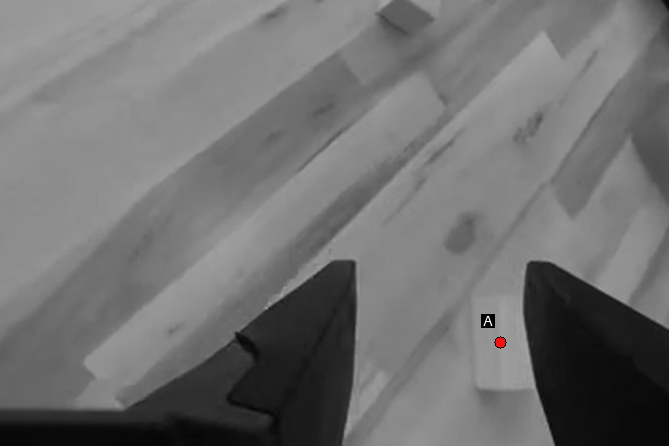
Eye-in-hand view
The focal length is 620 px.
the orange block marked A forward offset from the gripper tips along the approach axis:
0.249 metres
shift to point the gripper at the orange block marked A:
Right 0.059 metres; down 0.179 metres
